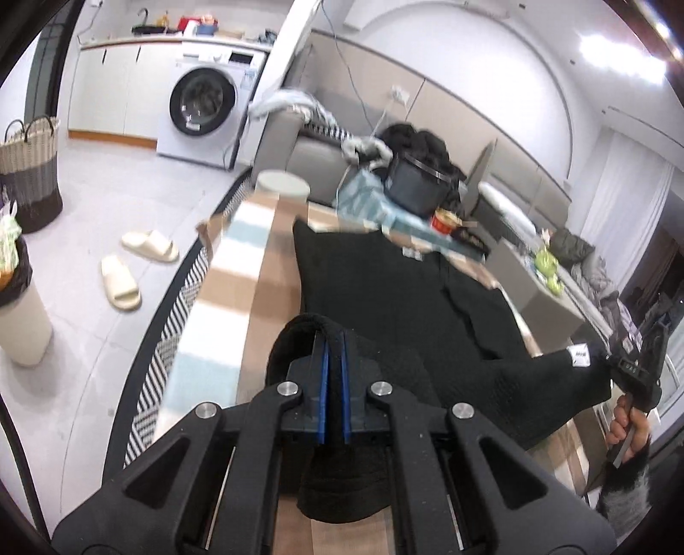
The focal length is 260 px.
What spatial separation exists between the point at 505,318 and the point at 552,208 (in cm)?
351.1

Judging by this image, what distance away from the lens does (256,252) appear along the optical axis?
40.8 cm

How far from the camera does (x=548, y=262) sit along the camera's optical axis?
99.0 centimetres

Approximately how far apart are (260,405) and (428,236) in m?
1.239

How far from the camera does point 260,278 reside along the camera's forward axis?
36.4cm

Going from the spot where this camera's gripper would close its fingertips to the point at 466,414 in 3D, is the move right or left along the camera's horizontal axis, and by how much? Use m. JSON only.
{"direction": "right", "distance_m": 0.040}

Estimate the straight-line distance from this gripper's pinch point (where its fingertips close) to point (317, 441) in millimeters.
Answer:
68

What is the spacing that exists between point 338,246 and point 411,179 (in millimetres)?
937

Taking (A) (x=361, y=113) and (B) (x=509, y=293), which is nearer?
(B) (x=509, y=293)

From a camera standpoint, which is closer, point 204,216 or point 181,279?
point 181,279

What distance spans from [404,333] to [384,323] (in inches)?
1.29

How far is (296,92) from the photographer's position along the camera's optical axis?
4.973ft

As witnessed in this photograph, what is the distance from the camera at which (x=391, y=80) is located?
2072 mm

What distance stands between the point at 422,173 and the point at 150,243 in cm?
130.0

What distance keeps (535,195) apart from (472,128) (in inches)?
49.28

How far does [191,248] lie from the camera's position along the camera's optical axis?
3.620 feet

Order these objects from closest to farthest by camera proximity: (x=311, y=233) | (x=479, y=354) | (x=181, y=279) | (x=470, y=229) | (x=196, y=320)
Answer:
(x=196, y=320)
(x=479, y=354)
(x=311, y=233)
(x=181, y=279)
(x=470, y=229)

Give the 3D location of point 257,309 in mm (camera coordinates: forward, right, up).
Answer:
(320, -97, -50)

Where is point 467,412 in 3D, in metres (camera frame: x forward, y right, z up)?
(0.064, 0.040, -0.043)

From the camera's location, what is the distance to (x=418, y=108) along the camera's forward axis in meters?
2.250

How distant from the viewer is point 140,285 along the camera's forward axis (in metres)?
0.818

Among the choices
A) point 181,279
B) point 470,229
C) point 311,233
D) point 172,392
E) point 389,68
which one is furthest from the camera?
point 389,68

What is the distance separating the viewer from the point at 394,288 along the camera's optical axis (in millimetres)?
446

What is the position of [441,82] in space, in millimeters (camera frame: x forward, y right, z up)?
(2070, 1106, 1947)

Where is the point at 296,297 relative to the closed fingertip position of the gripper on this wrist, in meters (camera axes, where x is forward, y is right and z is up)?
(0.235, -0.054, -0.003)

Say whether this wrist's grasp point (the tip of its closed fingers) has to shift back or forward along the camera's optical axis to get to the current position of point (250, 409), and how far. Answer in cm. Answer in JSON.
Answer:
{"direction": "back", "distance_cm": 6.3}

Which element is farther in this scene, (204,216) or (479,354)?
(204,216)
